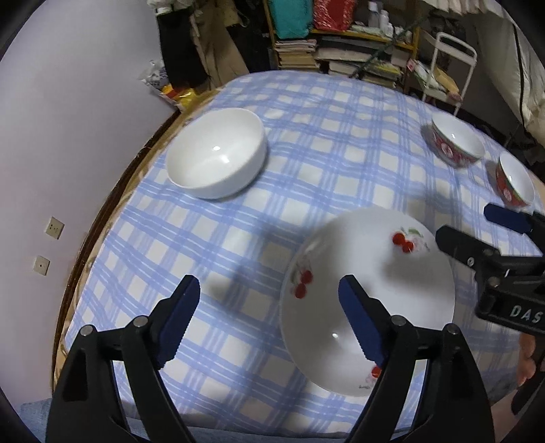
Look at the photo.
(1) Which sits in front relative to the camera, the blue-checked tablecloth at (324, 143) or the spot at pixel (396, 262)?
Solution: The spot at pixel (396, 262).
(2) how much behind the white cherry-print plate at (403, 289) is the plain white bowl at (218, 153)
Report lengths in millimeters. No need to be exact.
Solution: 117 mm.
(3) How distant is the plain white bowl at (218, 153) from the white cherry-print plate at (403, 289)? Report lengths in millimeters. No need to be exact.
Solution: 308 mm.
